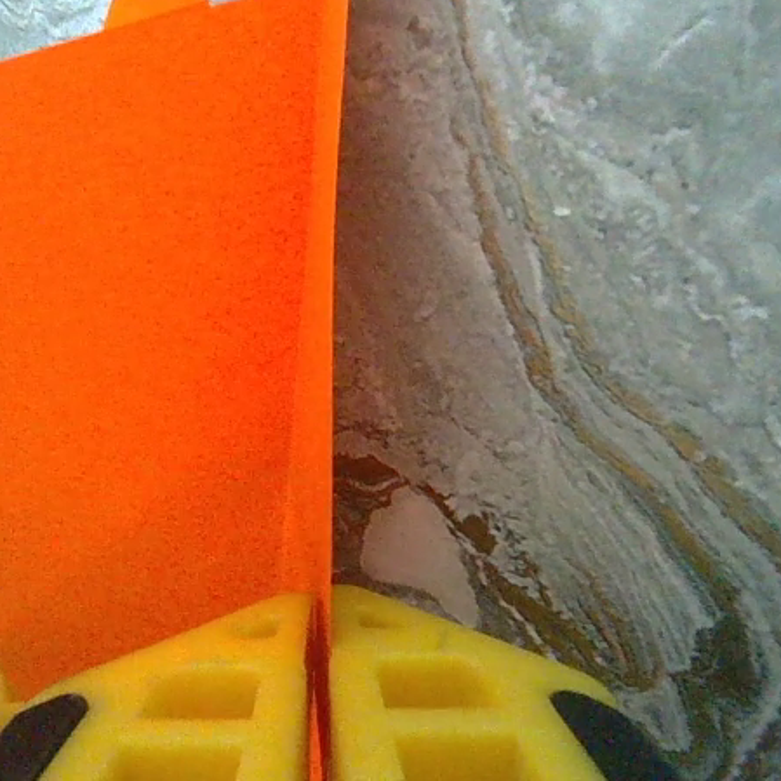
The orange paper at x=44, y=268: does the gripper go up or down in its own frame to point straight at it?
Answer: up
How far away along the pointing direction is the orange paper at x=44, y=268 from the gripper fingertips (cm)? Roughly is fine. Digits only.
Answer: 4
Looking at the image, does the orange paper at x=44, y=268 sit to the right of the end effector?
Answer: no
